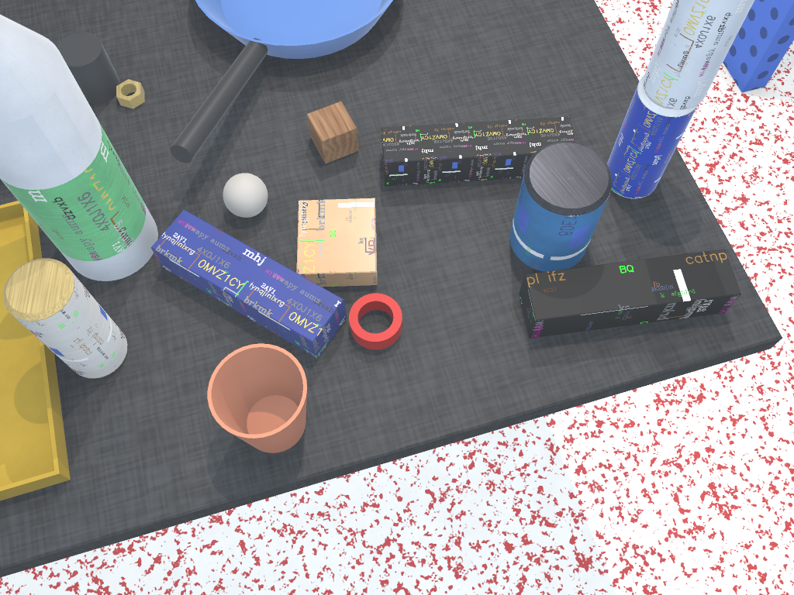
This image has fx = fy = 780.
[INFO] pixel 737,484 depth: 138.7cm
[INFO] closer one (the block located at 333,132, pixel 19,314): pixel 19,314
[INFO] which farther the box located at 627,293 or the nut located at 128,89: the nut
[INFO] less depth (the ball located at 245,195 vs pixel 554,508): the ball located at 245,195
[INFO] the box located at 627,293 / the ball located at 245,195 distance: 36.0cm
